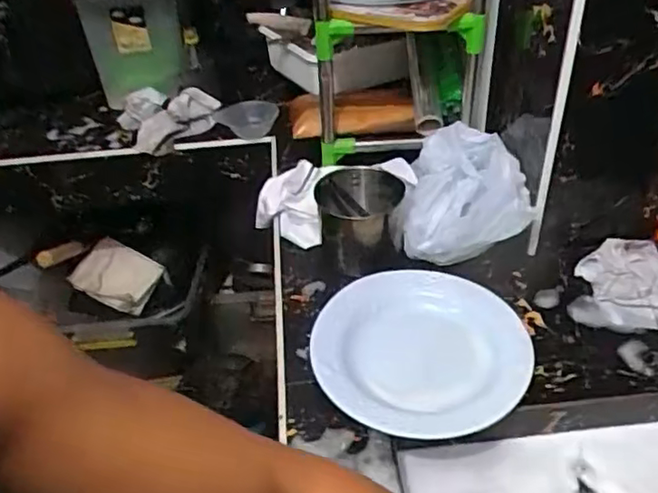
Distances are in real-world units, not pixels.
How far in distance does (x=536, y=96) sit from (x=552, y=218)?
0.186 m

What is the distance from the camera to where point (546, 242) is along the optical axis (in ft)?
2.945

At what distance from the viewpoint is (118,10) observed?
1190 mm

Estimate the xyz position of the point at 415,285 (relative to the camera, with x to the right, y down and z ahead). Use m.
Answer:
(0.114, 0.052, 0.820)

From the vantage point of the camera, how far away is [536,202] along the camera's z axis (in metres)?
0.812

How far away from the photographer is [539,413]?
715mm

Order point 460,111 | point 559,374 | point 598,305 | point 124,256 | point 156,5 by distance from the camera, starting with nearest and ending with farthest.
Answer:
point 559,374 < point 598,305 < point 460,111 < point 156,5 < point 124,256

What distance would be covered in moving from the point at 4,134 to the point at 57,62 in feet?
0.592

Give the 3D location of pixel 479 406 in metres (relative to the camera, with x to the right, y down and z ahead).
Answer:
(0.161, 0.171, 0.664)

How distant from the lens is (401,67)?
1048mm

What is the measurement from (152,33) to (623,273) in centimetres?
94.2

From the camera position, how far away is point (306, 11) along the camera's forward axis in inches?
46.98

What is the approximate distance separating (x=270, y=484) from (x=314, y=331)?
1.322 feet

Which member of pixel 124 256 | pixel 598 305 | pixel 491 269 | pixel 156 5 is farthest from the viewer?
pixel 124 256

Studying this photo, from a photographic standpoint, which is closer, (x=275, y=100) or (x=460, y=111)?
(x=460, y=111)

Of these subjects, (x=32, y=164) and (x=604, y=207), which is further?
(x=32, y=164)

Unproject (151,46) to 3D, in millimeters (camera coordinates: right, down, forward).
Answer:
(-352, -397, 1235)

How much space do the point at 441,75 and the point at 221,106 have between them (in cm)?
46.8

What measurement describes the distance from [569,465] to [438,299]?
0.244 m

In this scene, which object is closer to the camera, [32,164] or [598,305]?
[598,305]

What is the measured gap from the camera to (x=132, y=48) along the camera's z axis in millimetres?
1245

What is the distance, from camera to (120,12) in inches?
46.89

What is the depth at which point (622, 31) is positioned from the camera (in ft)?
2.338
